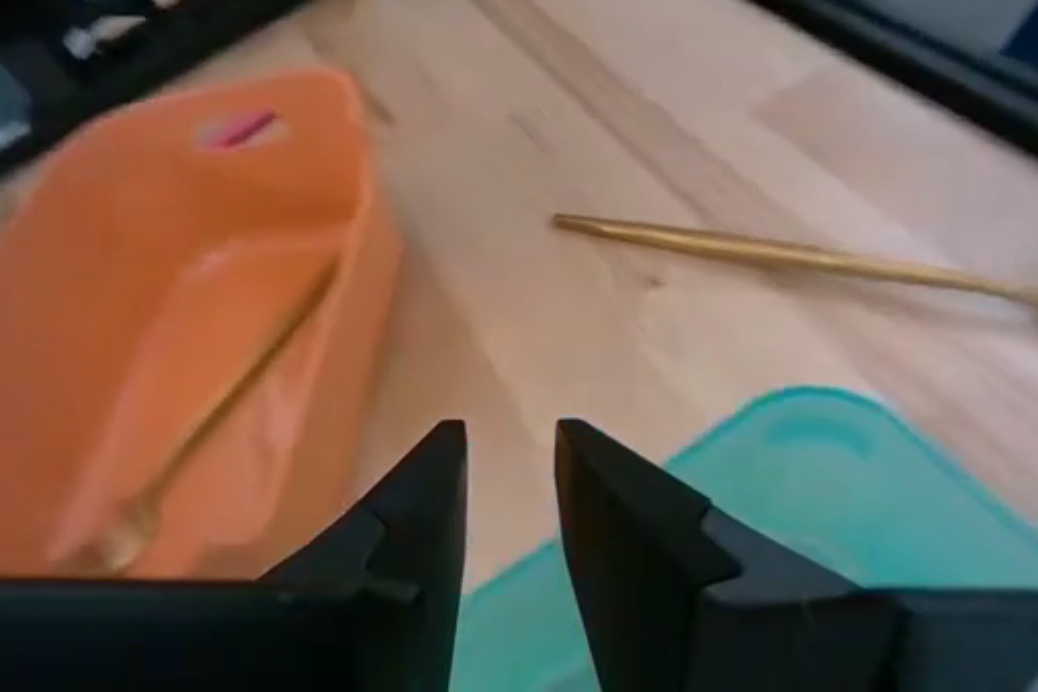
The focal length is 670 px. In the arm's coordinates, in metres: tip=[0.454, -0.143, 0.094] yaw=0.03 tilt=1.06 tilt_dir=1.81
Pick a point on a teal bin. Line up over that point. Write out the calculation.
Teal bin: at (815, 467)
Spot straight below the gripper: (604, 608)
Offset right in the image: about 0.062 m
Offset up in the image: about 0.029 m
Image right, in the arm's axes = (cos(yaw), sin(yaw)) = (cos(0.03), sin(0.03)) = (1.000, 0.030)
Image up, in the arm's axes = (-sin(yaw), cos(yaw)) = (-0.030, 1.000)
Move = offset right * image right + offset up * image up = 0.062 * (1.000, 0.030) + 0.029 * (-0.030, 1.000) = (0.061, 0.031) m
Goal = tip + move = (0.454, -0.143) + (0.061, 0.031) = (0.515, -0.112) m
Distance to move = sqrt(0.061^2 + 0.031^2) = 0.068 m
Lined up already (within 0.02 m)? 0.068 >= 0.02, so no
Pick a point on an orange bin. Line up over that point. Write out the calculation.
Orange bin: at (164, 248)
Spot straight below the gripper: (604, 608)
Offset right in the image: about -0.173 m
Offset up in the image: about 0.165 m
Image right, in the arm's axes = (cos(yaw), sin(yaw)) = (cos(0.03), sin(0.03)) = (1.000, 0.030)
Image up, in the arm's axes = (-sin(yaw), cos(yaw)) = (-0.030, 1.000)
Move = offset right * image right + offset up * image up = -0.173 * (1.000, 0.030) + 0.165 * (-0.030, 1.000) = (-0.178, 0.160) m
Goal = tip + move = (0.454, -0.143) + (-0.178, 0.160) = (0.276, 0.017) m
Distance to move = sqrt((-0.178)^2 + 0.160^2) = 0.239 m
Lined up already (within 0.02 m)? 0.239 >= 0.02, so no
